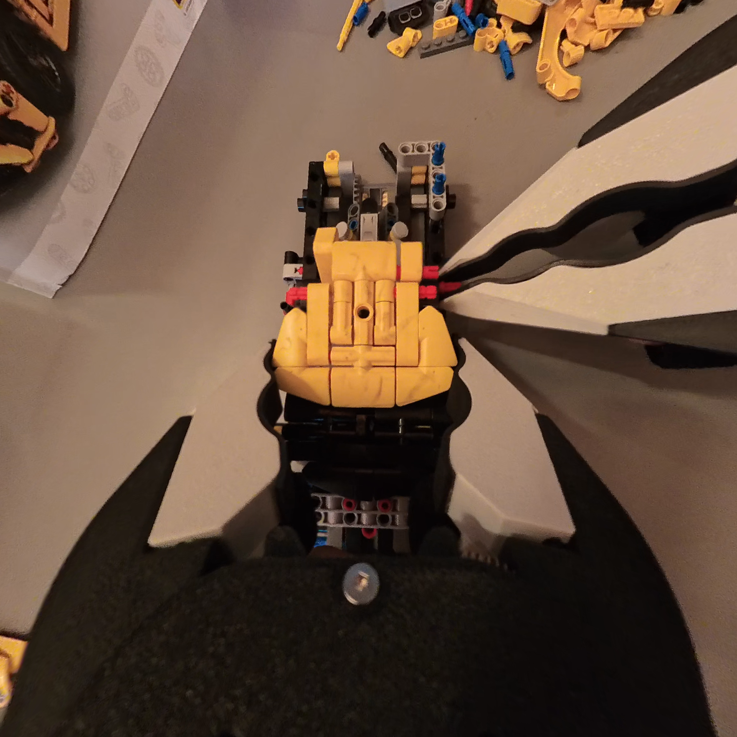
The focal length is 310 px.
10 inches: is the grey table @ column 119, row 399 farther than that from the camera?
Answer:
no
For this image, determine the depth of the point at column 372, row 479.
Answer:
~12.5 centimetres
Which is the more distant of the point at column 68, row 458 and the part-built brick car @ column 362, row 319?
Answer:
the point at column 68, row 458
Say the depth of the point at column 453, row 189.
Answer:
~18.8 centimetres
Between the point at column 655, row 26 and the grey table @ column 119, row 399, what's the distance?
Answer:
~39.9 centimetres
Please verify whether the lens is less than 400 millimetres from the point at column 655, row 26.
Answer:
yes
